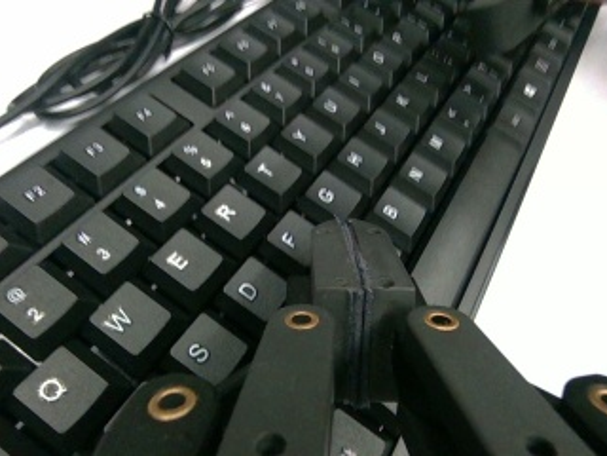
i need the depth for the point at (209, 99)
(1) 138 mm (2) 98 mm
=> (1)
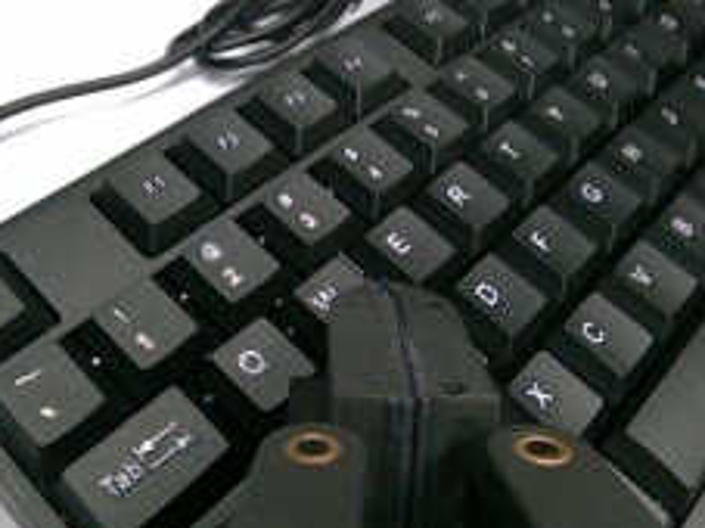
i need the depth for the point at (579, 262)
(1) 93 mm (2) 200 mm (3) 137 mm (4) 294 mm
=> (3)
